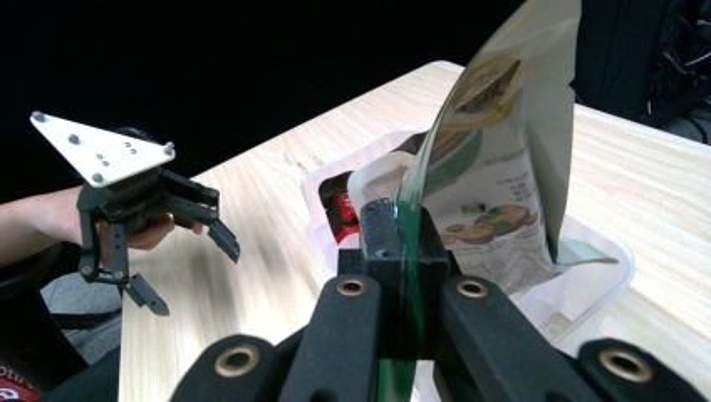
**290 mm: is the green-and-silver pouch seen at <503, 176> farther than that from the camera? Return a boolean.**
False

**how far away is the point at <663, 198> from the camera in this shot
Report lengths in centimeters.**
Its depth is about 33.3 cm.

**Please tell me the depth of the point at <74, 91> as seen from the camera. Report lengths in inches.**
I'd say 26.2 in.

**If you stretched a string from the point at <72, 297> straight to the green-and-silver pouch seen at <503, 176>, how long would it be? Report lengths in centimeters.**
~174.0 cm

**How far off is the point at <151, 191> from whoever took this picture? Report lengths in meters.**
Around 0.324 m.

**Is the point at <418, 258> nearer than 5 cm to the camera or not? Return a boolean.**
False

